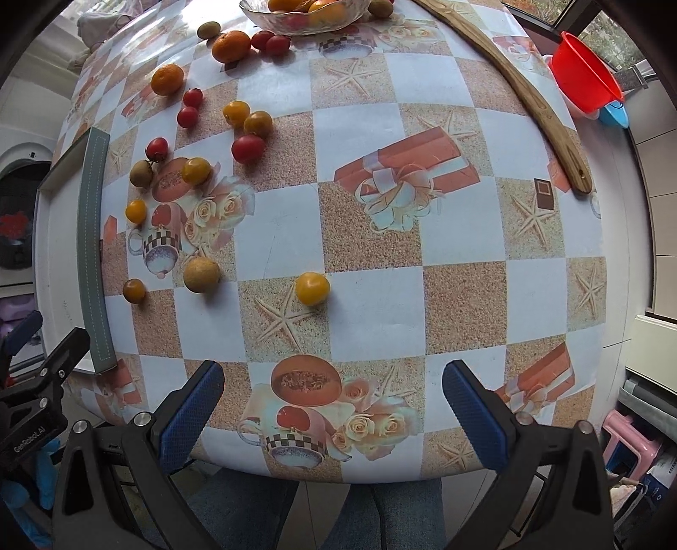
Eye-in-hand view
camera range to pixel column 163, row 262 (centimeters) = 20
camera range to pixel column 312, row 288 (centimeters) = 17
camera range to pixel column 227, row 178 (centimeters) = 18
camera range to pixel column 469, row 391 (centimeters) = 8
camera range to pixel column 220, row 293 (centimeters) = 19
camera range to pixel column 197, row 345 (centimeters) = 20
